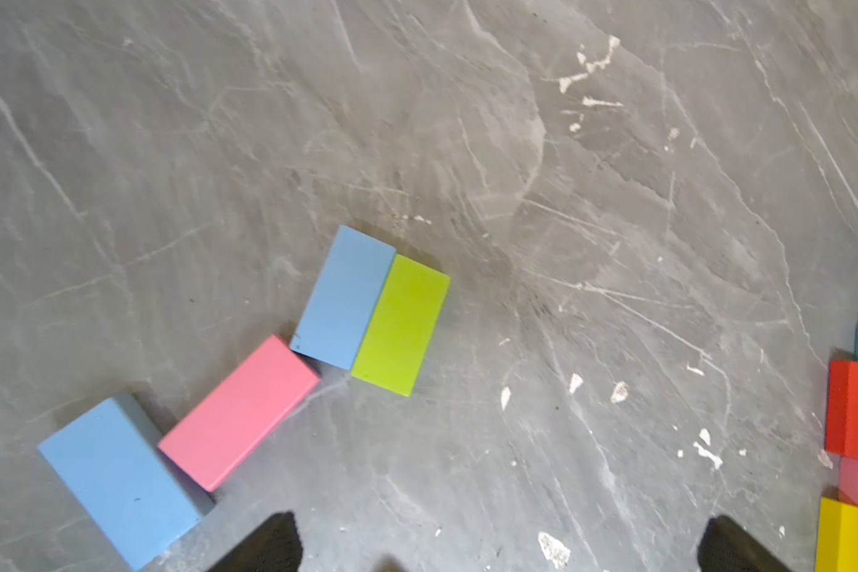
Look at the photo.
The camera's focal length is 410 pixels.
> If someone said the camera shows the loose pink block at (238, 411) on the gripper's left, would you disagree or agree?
agree
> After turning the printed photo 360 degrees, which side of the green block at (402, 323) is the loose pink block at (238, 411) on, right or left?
left
